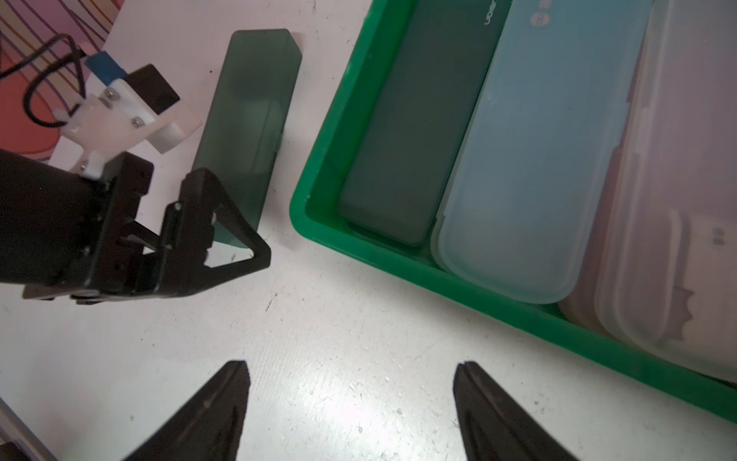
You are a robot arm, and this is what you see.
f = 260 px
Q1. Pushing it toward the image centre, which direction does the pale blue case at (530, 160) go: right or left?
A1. left

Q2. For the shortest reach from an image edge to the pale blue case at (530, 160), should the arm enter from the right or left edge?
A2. right

